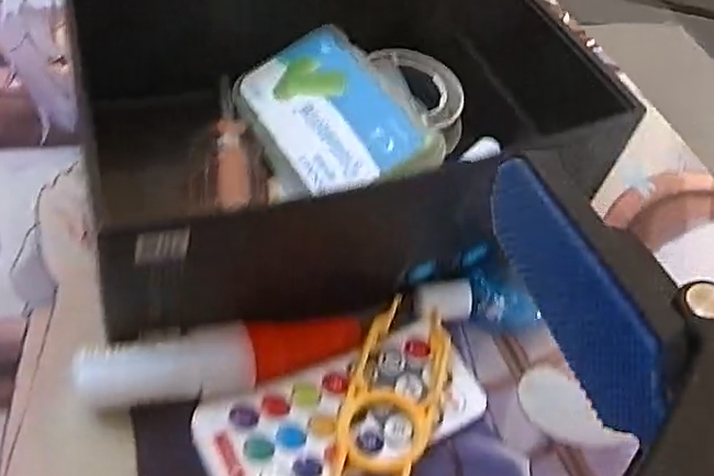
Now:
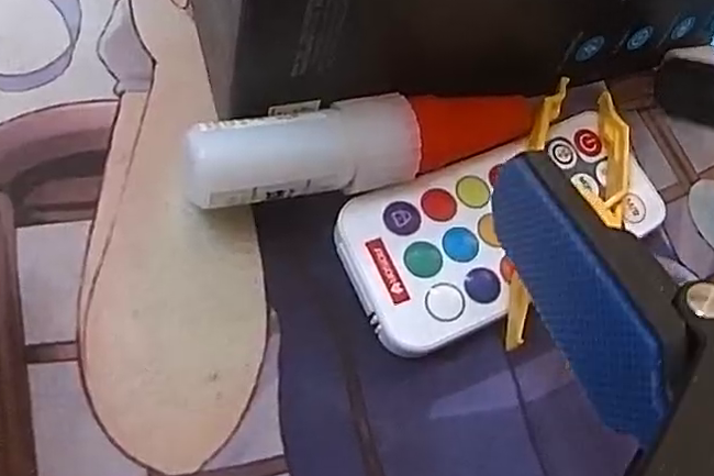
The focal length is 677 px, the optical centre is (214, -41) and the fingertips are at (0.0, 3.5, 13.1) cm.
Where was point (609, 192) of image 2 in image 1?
[427, 393]
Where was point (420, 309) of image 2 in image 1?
out of view
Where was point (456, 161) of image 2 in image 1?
[294, 369]
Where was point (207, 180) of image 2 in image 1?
[88, 393]
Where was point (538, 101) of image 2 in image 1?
[369, 319]
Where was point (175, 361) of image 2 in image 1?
out of view
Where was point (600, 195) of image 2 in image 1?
[419, 396]
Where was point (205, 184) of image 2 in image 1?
[88, 395]
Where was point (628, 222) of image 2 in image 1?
[445, 417]
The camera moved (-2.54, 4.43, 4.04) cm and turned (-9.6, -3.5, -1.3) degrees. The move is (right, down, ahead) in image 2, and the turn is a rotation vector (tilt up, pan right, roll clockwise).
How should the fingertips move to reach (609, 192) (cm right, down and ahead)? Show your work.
Match in image 1: (427, 393)
Lens distortion: too large to triangulate
Depth by eye ≈ 13.7 cm
Right of the camera ≈ 9.6 cm
Down from the camera ≈ 5.7 cm
Offset = (right, down, depth) - fingertips = (9.6, 5.7, 13.7) - (0.0, 3.5, 13.1) = (9.6, 2.2, 0.6) cm
Would the fingertips close on that exact spot? no
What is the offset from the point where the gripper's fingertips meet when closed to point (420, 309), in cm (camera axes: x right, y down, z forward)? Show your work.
Match in image 1: out of view, so can't triangulate
Depth by eye ≈ 12.1 cm
Right of the camera ≈ 4.2 cm
Down from the camera ≈ 7.2 cm
Offset = (right, down, depth) - fingertips = (4.2, 7.2, 12.1) - (0.0, 3.5, 13.1) = (4.2, 3.7, -1.0) cm
Would the fingertips close on that exact spot? no
